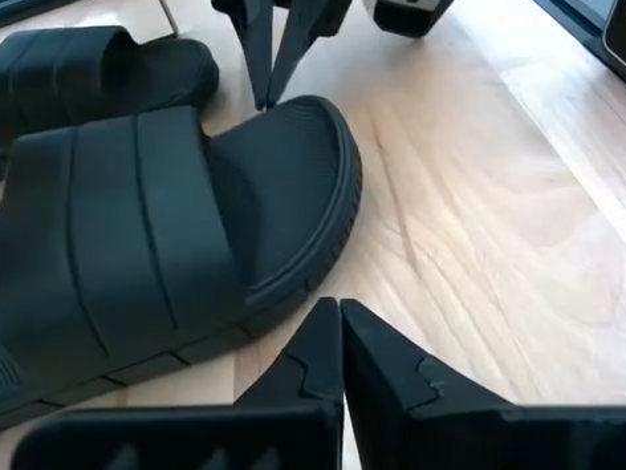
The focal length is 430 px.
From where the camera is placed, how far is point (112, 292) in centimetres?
13.0

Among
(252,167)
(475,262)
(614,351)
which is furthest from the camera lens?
(252,167)

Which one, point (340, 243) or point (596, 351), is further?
point (340, 243)

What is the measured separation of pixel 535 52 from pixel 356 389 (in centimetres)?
22.0

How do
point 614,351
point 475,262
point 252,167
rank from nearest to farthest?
point 614,351
point 475,262
point 252,167

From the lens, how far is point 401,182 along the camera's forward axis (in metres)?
0.191

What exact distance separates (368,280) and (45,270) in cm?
10.9

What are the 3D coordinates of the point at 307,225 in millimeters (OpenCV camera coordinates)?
(-2, -4, 158)

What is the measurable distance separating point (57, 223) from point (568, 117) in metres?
0.210

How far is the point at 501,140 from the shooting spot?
0.633 feet

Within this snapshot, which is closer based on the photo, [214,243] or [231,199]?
[214,243]

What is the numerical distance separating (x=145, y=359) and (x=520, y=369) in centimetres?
12.0

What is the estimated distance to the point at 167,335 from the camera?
138 mm

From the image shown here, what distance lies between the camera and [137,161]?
15.6 cm

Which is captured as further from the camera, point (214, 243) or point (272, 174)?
point (272, 174)

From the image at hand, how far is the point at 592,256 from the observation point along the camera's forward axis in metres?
0.147

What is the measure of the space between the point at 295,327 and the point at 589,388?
0.300 feet

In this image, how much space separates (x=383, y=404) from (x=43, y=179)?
0.145m

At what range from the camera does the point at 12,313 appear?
0.126m

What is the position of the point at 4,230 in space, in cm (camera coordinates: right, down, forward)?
(-10.3, -0.2, 13.9)

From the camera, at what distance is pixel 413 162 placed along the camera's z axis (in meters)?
0.197

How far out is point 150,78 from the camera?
0.896ft

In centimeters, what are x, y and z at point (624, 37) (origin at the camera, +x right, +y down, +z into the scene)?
(13.4, -8.5, 18.8)
